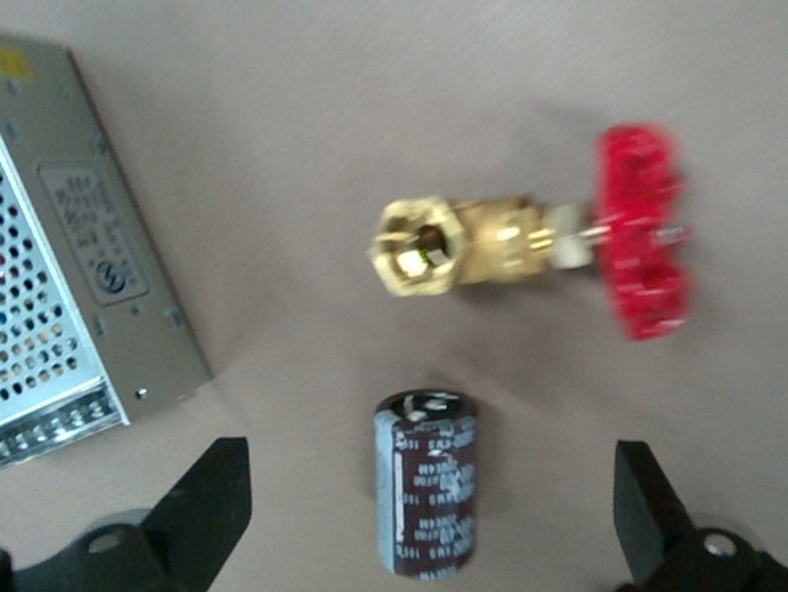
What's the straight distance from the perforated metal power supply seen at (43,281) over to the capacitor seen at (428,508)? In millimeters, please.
I'd say 132 millimeters.
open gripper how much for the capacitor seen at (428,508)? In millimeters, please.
Around 30 millimeters across.
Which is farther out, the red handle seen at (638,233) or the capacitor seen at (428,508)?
the capacitor
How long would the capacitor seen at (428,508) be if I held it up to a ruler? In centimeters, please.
It measures roughly 5.3 centimeters.
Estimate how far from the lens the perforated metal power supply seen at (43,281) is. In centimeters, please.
Roughly 18.3 centimeters from the viewpoint.
